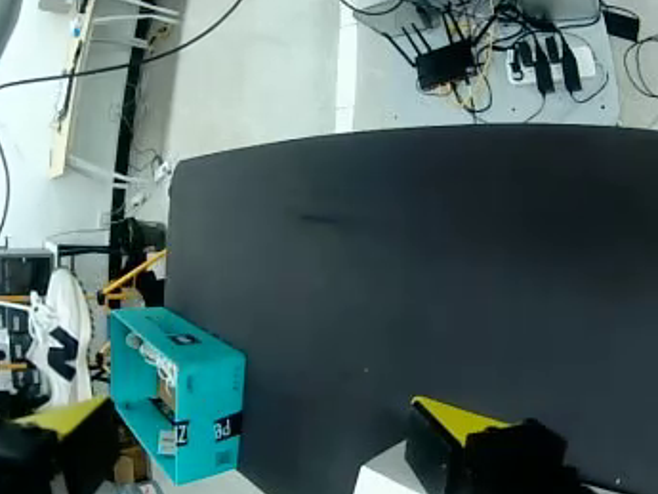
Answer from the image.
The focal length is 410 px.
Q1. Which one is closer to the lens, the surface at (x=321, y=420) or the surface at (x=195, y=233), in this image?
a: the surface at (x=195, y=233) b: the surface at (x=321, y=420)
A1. b

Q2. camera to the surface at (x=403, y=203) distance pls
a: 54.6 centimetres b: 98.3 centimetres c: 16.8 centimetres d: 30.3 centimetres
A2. a

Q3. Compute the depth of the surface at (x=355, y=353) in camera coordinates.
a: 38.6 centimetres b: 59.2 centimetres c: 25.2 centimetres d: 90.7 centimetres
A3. b

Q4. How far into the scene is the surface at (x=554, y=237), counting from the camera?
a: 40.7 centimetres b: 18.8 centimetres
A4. a

